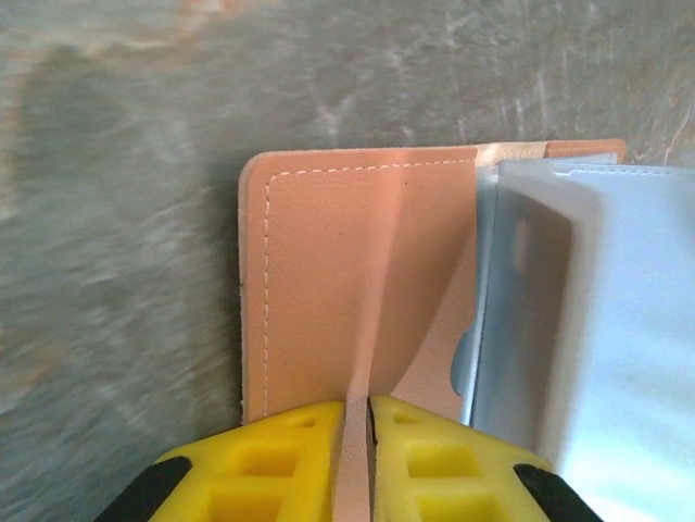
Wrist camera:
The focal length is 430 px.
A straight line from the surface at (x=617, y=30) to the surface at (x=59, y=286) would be 7 inches long.
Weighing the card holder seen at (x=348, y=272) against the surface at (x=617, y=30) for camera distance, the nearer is the card holder seen at (x=348, y=272).
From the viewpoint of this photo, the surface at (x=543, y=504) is 2 inches away.
